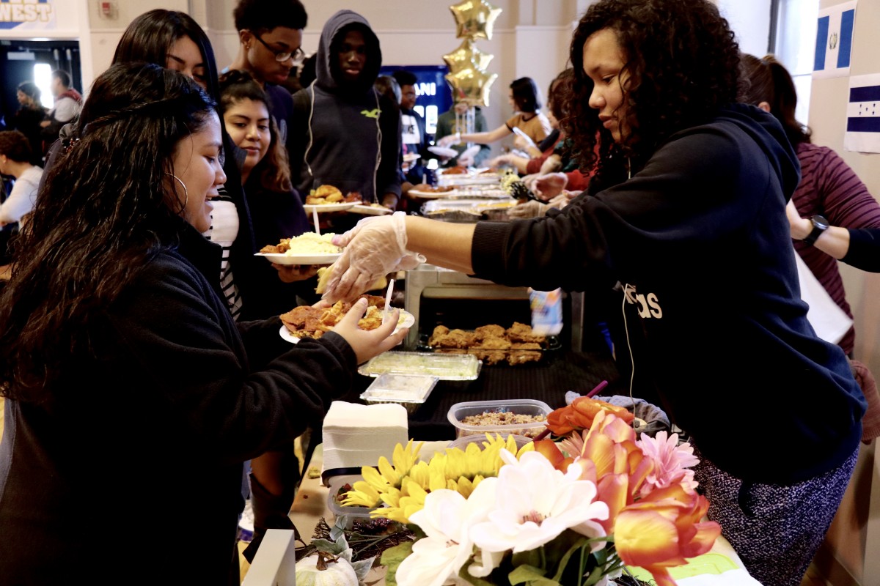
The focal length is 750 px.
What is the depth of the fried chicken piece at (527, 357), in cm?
240.0
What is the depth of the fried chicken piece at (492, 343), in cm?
246.1
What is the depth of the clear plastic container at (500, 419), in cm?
181.8
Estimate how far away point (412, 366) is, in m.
2.29
